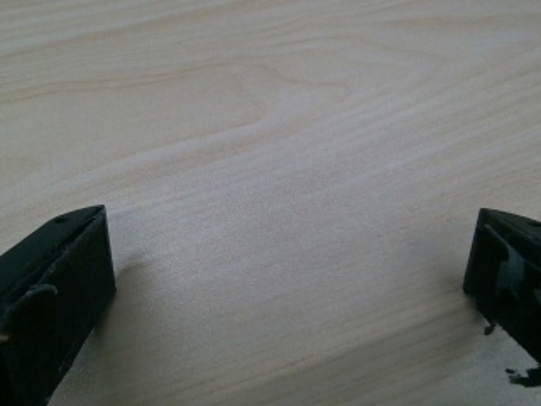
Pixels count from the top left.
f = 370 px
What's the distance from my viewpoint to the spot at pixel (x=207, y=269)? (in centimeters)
9.8 cm
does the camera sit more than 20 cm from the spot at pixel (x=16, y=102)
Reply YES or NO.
NO
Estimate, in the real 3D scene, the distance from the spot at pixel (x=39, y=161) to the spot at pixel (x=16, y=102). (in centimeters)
2.8 cm
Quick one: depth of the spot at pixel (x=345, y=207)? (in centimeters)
10.8 cm
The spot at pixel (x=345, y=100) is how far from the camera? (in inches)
4.9 in
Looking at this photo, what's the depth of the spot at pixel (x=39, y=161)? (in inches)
4.3 in
